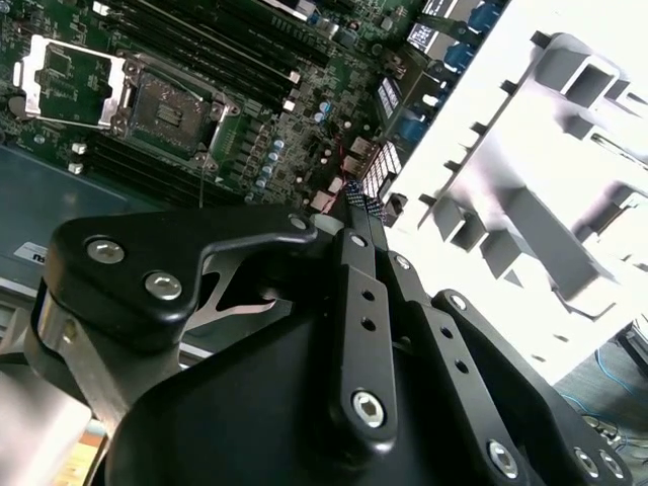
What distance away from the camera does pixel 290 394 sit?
0.068 m

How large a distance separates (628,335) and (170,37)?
135.2cm

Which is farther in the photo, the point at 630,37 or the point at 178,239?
the point at 630,37

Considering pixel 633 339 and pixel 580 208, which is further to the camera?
pixel 633 339

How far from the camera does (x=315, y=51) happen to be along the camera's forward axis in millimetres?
301

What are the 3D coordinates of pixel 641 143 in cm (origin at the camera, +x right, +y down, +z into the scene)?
(27.9, -8.5, 34.7)

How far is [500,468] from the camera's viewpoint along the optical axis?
6.3 centimetres

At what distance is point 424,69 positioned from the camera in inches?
8.35

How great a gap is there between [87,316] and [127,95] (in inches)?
12.08

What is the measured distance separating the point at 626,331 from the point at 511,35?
1286 millimetres

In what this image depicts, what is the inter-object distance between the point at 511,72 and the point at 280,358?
0.341 meters

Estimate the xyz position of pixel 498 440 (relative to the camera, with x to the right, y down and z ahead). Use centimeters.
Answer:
(3.0, 3.4, 6.8)

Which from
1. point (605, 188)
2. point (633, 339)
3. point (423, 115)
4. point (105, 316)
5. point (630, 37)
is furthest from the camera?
point (633, 339)

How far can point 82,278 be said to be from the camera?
0.222 feet

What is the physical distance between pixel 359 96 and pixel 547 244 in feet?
0.626

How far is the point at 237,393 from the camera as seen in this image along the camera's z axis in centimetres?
6.4

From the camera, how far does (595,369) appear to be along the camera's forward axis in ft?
5.540

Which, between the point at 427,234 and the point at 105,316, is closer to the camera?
the point at 105,316

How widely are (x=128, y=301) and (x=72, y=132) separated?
1.150 feet

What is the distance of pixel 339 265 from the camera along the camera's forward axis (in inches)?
4.06

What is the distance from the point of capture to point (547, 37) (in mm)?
312

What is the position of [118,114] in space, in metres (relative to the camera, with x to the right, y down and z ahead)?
(-0.168, -0.104, 0.329)

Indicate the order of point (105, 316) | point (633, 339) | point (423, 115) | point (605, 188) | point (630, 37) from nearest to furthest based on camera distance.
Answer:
point (105, 316), point (423, 115), point (630, 37), point (605, 188), point (633, 339)
